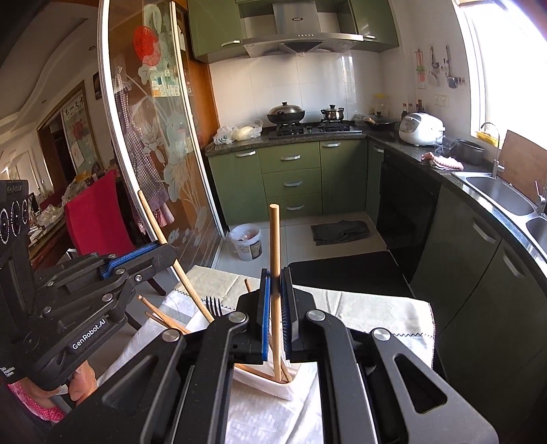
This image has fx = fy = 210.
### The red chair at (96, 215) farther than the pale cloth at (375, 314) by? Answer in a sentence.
The red chair at (96, 215) sits 0.409 m further back.

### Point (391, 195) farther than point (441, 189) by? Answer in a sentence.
Point (391, 195) sits 0.514 m further back.

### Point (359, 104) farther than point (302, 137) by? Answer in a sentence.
Point (359, 104) sits 0.274 m further back.

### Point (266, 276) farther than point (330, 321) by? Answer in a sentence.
Point (266, 276) sits 0.039 m further back.

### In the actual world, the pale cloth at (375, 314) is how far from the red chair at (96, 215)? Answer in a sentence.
I get 1.151 m.

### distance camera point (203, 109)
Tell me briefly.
Approximately 1.591 m.

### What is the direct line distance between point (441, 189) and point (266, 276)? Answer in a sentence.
It comes to 0.935 m.

